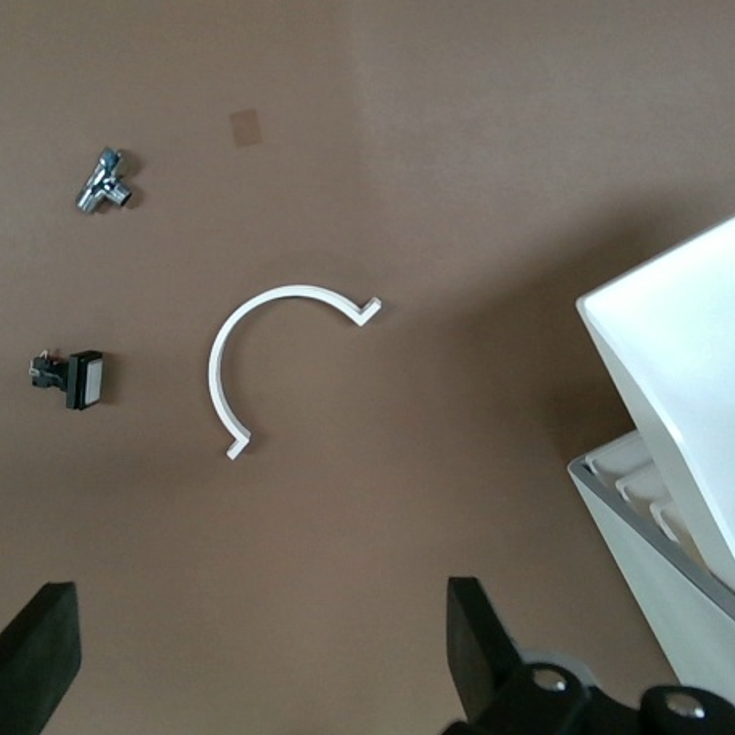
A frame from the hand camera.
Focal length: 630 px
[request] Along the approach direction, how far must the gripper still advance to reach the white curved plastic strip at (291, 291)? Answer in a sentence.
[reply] The along-axis distance from the fingertips to the white curved plastic strip at (291, 291) works out to 41.1cm.
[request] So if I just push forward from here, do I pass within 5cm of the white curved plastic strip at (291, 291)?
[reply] no
